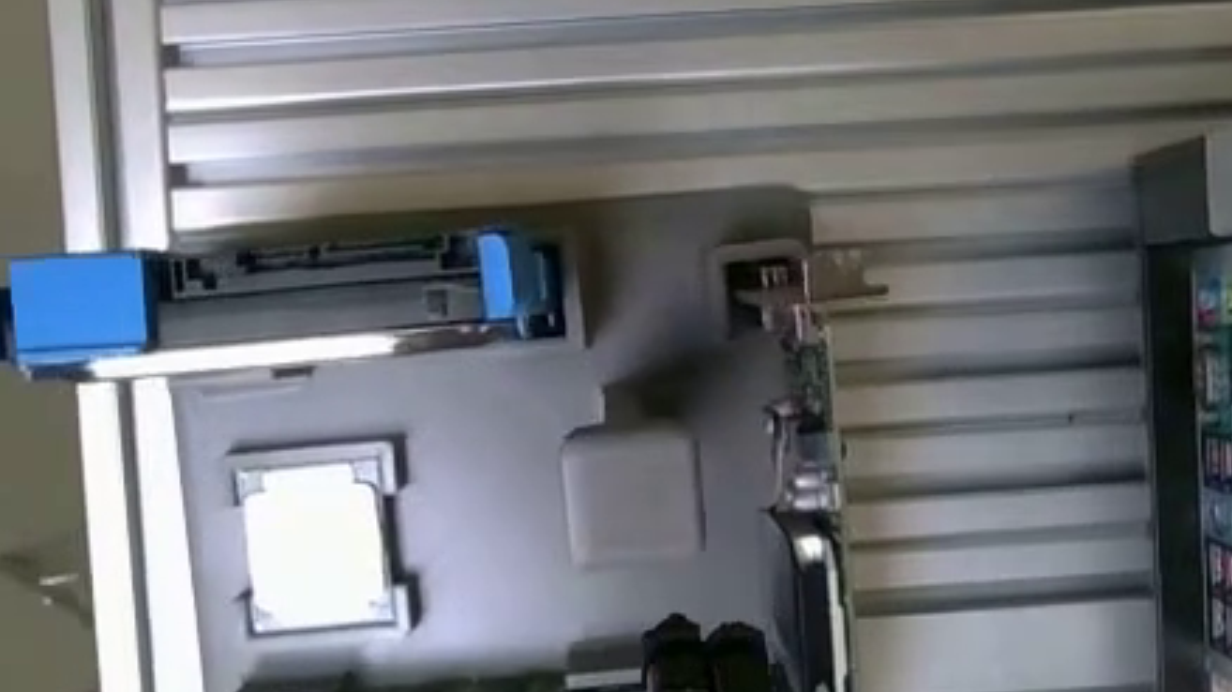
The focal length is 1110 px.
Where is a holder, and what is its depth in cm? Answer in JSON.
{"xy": [637, 490], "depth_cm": 22.9}
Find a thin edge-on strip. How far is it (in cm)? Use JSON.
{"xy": [423, 690], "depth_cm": 36.9}
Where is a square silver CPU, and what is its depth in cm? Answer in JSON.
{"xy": [316, 544], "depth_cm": 35.5}
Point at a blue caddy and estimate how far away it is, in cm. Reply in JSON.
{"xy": [282, 302], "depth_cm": 21.8}
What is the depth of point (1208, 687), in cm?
36.0
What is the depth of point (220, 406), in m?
0.366
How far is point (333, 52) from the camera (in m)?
0.373
